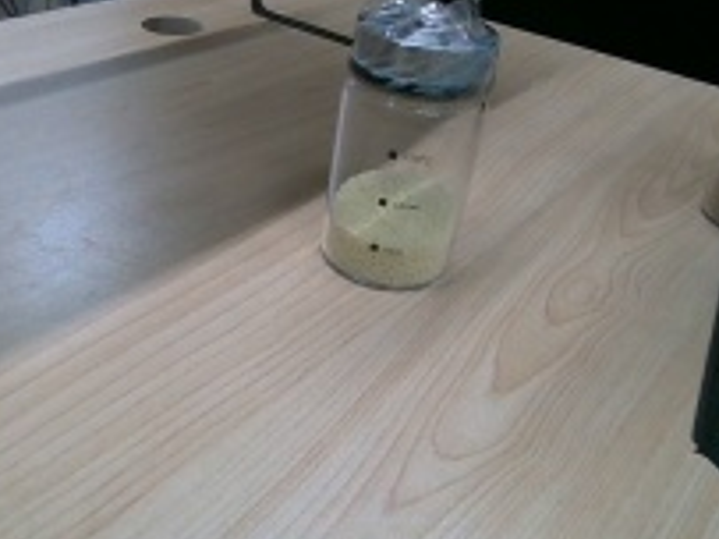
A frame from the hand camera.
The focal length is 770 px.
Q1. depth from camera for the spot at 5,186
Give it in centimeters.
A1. ~37.5 cm.

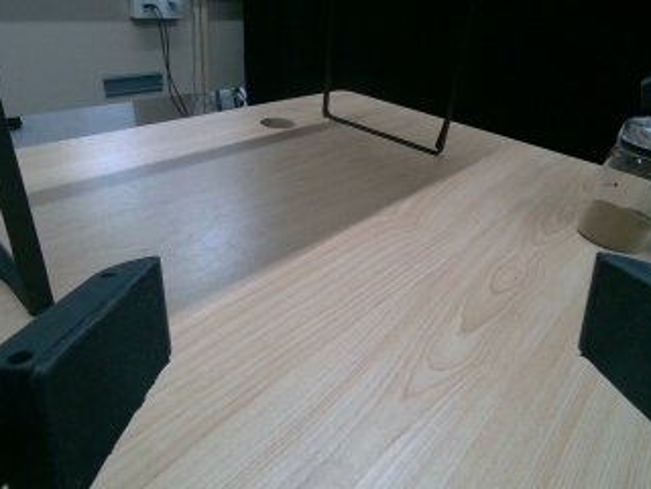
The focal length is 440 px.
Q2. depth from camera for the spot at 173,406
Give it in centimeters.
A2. ~22.4 cm.

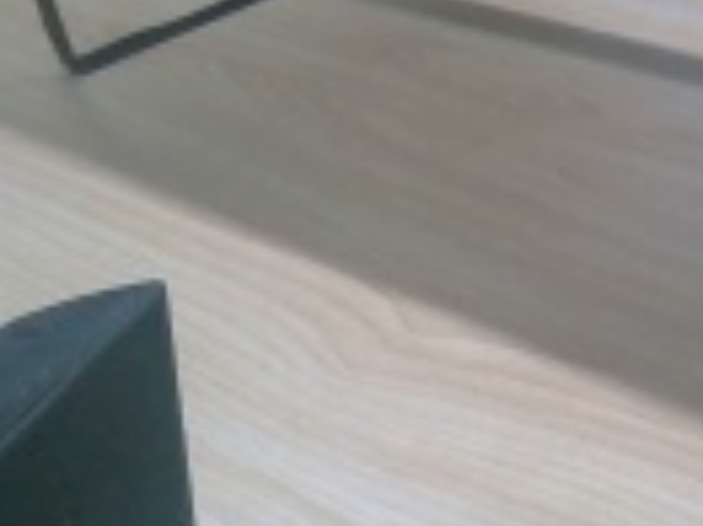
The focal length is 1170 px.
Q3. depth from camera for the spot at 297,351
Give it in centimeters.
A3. ~39.8 cm.

